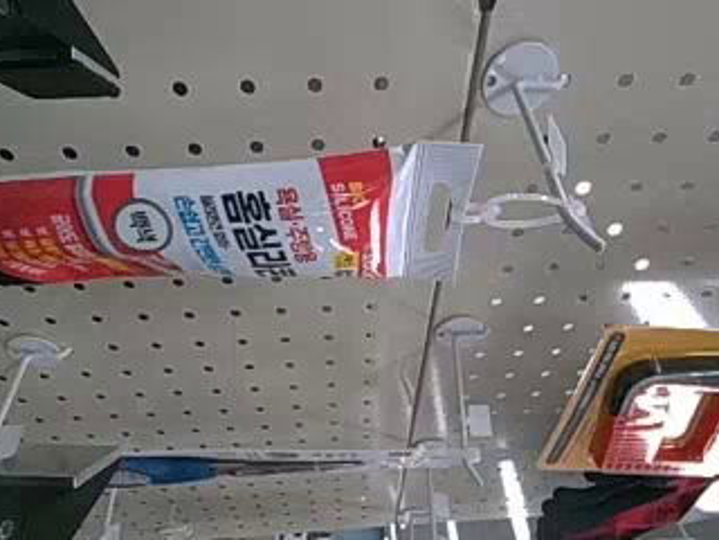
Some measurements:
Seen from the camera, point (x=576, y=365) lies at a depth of 14.8 inches.
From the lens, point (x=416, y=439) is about 17.5 inches away.
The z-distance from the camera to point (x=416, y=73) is 8.3 inches.
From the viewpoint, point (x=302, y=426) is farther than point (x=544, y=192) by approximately 6.0 inches.
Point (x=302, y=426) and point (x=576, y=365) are 8.9 inches apart.
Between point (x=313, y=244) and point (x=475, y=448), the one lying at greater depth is point (x=475, y=448).
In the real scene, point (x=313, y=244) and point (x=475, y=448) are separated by 7.6 inches, point to point.
